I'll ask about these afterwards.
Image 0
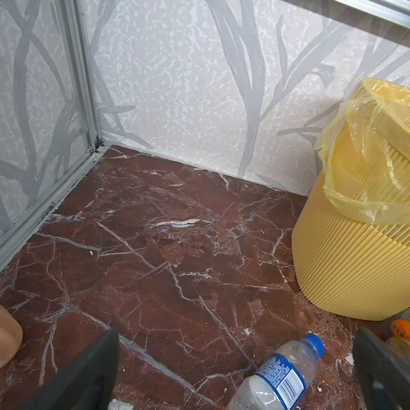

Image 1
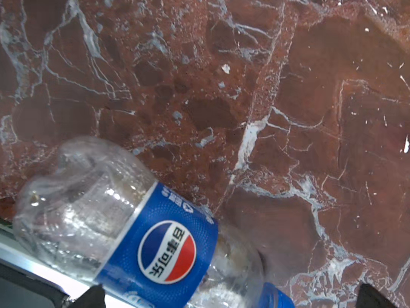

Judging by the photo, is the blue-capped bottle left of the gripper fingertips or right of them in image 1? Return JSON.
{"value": "left"}
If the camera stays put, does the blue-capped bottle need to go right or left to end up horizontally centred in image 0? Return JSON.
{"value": "left"}
